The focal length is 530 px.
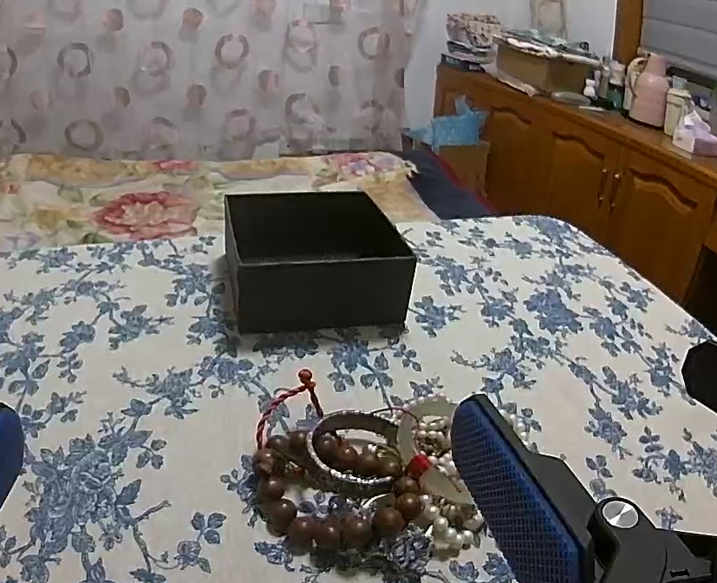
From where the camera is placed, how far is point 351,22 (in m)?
2.08

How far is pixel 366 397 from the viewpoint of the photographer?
0.33 m

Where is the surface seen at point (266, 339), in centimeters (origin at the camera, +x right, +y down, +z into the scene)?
(-6.4, 3.4, 37.3)

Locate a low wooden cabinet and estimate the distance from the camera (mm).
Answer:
(629, 176), 1451 mm

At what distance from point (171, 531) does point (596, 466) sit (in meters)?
0.25

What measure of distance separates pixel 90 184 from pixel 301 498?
50.64 inches

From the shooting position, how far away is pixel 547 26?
6.600ft

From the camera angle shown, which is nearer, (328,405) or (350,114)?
(328,405)

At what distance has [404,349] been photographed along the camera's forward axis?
38.2 centimetres

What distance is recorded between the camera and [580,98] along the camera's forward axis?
1734 millimetres

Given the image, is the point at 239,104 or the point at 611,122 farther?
the point at 239,104

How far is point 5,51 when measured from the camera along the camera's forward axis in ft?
5.27

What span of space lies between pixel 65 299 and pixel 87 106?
6.133 feet

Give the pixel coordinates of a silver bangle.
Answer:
[351,454]

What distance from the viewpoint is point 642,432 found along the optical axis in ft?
1.06

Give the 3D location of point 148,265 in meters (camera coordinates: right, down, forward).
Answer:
(-0.182, -0.022, 0.440)

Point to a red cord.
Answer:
(281, 398)

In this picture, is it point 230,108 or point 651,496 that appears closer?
point 651,496

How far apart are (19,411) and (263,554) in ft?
0.57

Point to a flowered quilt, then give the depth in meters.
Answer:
(152,202), 1.244 meters

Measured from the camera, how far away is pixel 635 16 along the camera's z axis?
171.8 centimetres

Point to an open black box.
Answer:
(316, 261)
